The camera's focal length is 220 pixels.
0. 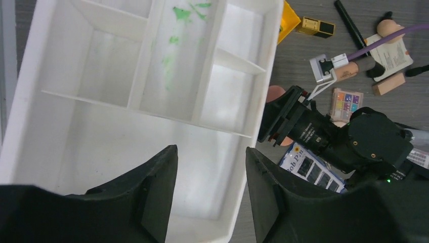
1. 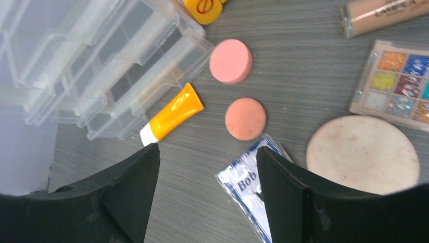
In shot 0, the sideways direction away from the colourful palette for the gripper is left.
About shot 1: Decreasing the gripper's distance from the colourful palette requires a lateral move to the right.
